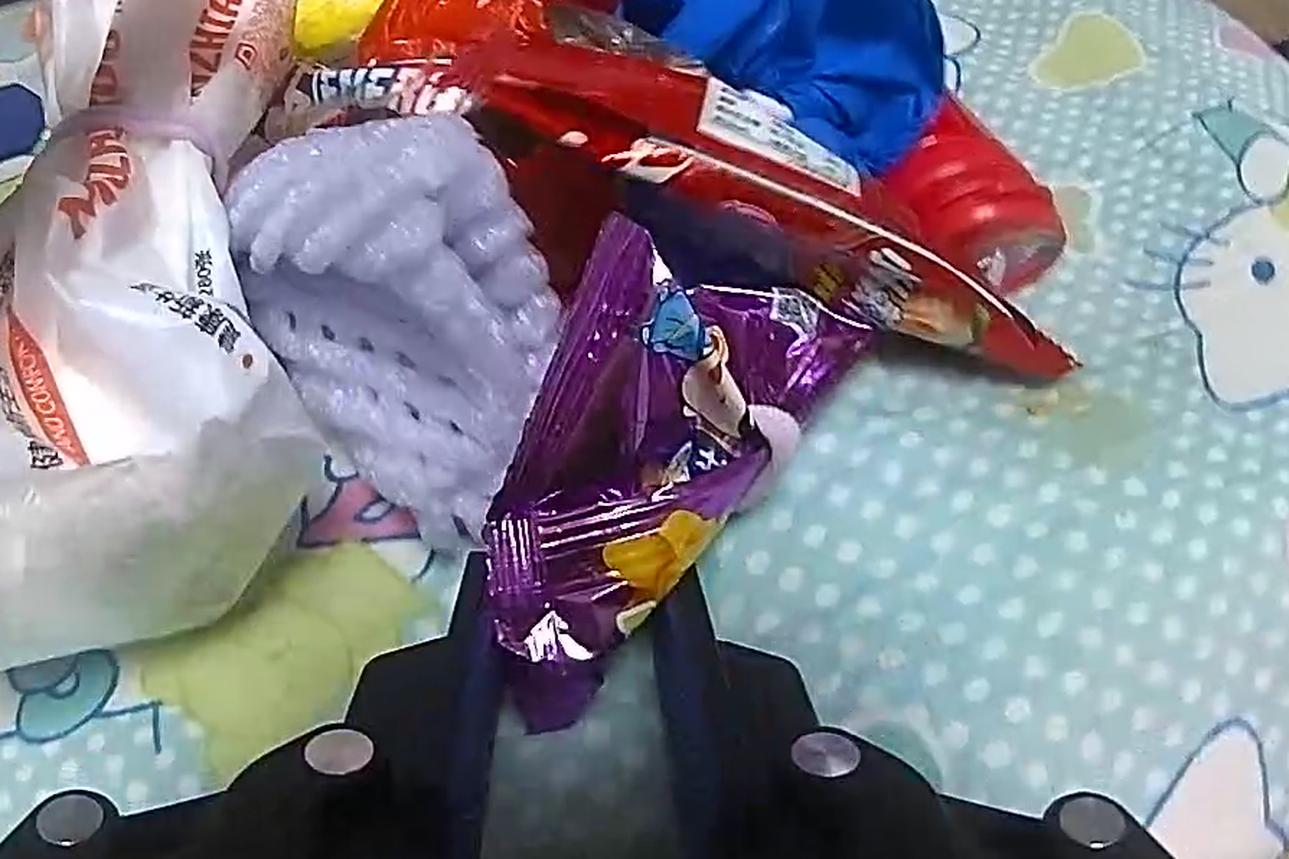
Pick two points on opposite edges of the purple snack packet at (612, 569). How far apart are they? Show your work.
Actual size ≈ 6.9 cm
Opposite edges: (542, 731), (735, 287)
Apparent size = √((735 - 542)² + (731 - 287)²) = 484 px
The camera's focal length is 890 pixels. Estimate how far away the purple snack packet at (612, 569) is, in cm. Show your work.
Depth = focal length × actual size / apparent size = 890 × 6.9 / 484 = 12.7 cm
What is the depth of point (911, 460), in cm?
13.1
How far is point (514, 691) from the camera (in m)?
0.111
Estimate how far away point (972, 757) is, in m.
0.099
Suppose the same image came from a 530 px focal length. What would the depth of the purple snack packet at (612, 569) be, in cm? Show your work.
Depth = focal length × actual size / apparent size = 530 × 6.9 / 484 = 7.6 cm
